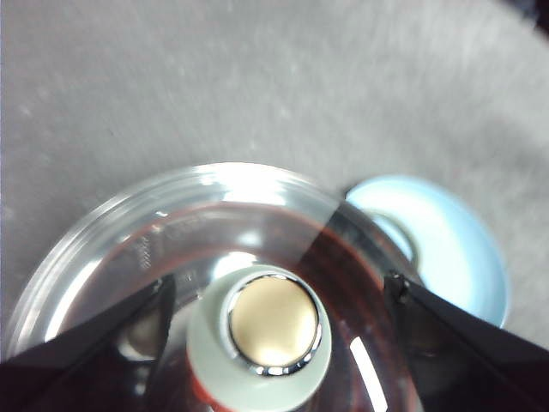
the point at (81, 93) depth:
43 centimeters
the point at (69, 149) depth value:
40 centimeters
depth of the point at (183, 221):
26 centimeters
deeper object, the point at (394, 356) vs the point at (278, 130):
the point at (278, 130)
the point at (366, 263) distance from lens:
27 centimeters
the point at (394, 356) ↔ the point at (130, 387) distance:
21 centimeters
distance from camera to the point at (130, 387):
10 centimeters
